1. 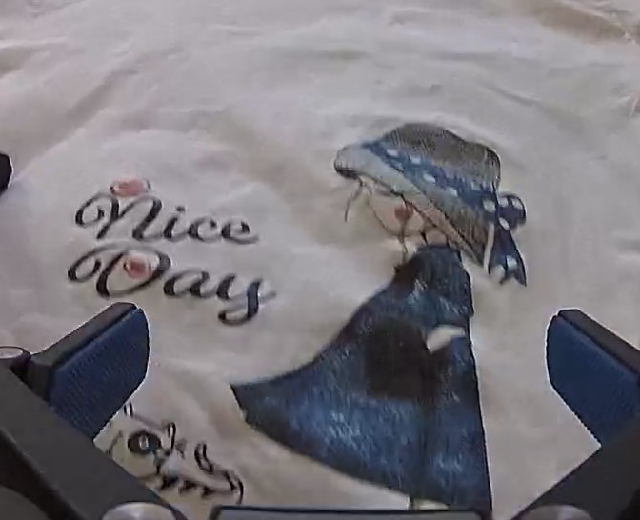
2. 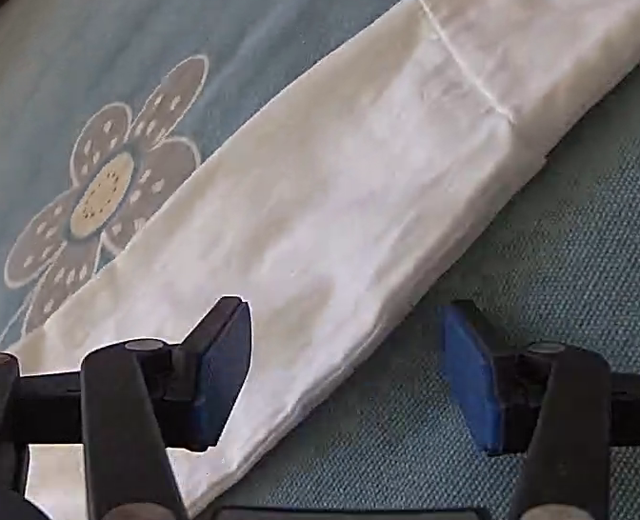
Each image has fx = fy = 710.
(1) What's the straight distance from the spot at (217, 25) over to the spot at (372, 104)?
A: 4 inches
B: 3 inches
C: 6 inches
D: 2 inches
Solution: C
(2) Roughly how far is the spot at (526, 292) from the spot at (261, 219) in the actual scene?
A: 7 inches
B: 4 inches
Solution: B
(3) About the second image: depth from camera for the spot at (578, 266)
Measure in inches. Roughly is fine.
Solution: 6 inches
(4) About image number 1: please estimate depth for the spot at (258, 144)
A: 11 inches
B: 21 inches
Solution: A
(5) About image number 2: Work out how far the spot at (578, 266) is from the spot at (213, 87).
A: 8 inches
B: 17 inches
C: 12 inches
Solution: A
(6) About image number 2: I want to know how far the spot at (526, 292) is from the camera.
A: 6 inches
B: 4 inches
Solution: A
